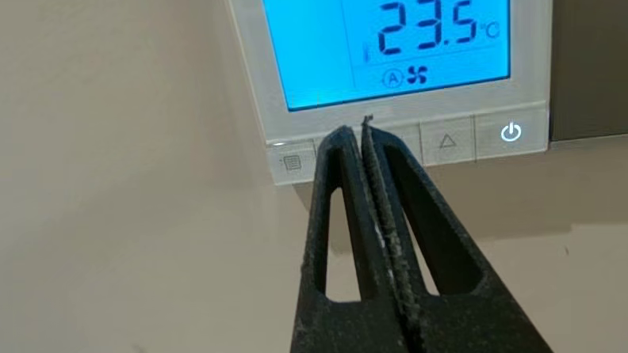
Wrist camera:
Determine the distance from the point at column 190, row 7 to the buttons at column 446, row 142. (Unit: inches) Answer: 3.3
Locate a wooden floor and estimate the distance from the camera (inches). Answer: Wooden floor not found
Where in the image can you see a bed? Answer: Not visible
